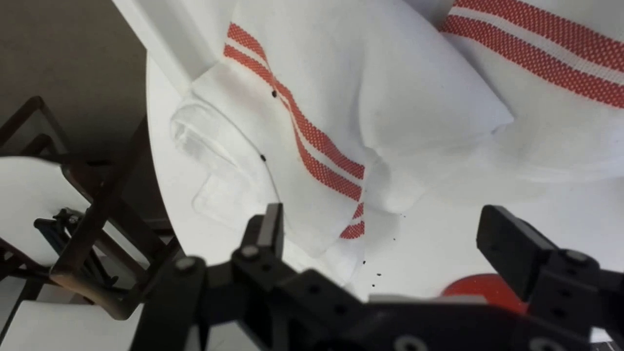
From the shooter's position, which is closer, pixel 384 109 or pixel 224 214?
pixel 384 109

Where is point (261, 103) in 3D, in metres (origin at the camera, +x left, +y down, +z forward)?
(0.036, -0.051, 0.247)

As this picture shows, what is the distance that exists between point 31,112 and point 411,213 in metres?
1.386

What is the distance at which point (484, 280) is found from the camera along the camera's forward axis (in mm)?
325

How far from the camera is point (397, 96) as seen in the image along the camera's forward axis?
19.8 centimetres

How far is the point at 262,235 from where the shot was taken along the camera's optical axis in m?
0.131

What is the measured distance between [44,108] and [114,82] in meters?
0.303

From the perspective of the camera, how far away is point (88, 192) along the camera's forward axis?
33.44 inches

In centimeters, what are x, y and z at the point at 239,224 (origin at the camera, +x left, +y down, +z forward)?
(6.9, 4.4, 33.6)

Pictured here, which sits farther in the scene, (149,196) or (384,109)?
(149,196)

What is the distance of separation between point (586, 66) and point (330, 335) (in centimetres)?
16.0

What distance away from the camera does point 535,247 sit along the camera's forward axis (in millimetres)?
126

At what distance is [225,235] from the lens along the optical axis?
0.354 metres

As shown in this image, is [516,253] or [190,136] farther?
[190,136]

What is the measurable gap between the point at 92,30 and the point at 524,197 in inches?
48.74

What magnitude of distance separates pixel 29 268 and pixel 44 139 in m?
0.430

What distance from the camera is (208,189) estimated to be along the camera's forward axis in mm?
313

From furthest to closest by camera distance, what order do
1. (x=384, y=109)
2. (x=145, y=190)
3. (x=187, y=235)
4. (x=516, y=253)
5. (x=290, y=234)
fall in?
(x=145, y=190)
(x=187, y=235)
(x=290, y=234)
(x=384, y=109)
(x=516, y=253)

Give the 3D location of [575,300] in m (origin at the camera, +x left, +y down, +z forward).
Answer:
(-0.065, 0.031, 0.089)

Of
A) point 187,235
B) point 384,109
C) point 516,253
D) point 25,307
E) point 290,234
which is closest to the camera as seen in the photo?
point 516,253

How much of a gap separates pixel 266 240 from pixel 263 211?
5.96 inches

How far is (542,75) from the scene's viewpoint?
16.7cm

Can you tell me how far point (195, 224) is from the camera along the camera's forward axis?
0.348 metres
